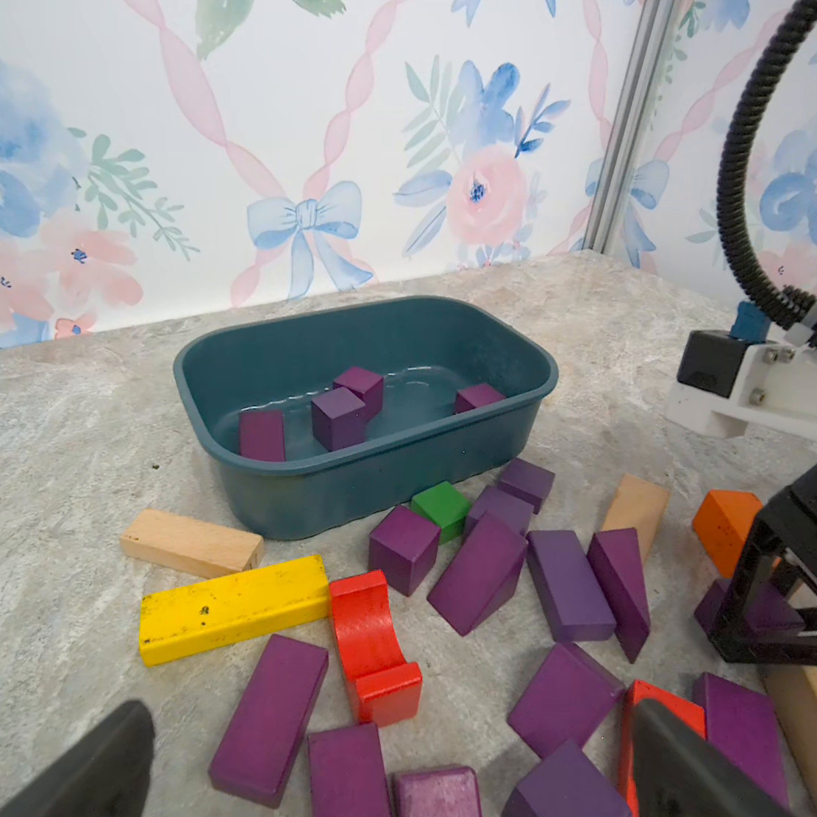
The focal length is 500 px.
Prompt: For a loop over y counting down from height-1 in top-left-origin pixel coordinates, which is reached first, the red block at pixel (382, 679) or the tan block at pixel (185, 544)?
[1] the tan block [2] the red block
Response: 2

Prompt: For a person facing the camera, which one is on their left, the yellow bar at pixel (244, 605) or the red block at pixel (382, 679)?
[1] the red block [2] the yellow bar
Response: 1

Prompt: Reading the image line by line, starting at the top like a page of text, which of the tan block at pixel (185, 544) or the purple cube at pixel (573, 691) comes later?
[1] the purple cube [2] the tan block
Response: 1

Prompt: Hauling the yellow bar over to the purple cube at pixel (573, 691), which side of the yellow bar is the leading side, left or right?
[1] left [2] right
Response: 2

